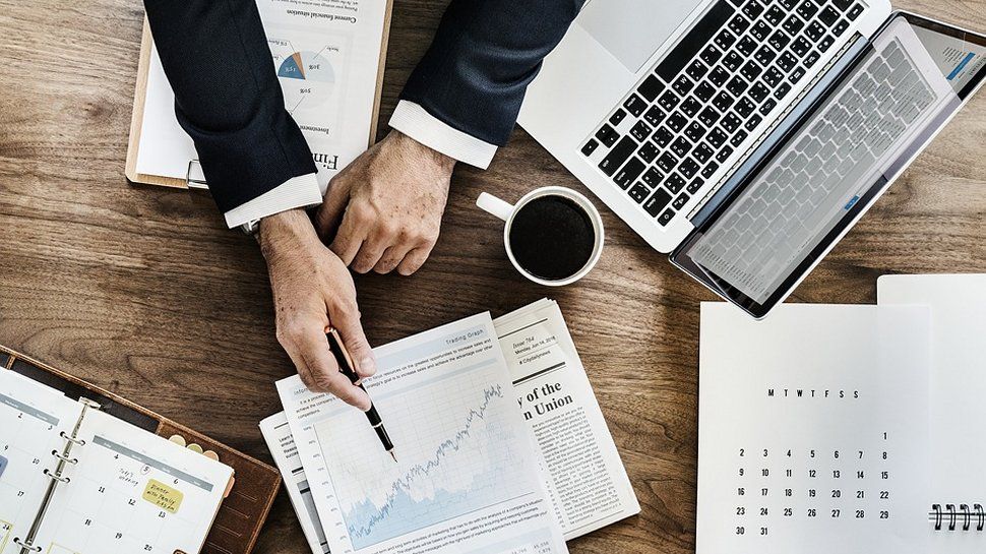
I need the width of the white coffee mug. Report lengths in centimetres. 8.3 centimeters
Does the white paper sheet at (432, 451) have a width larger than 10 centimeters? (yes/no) yes
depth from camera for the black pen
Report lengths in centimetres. 102.4 centimeters
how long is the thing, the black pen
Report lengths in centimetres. 12.8 centimeters
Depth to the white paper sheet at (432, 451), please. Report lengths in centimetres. 105.1 centimeters
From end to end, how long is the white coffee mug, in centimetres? 11.8 centimeters
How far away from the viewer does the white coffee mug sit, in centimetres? 102.3 centimeters
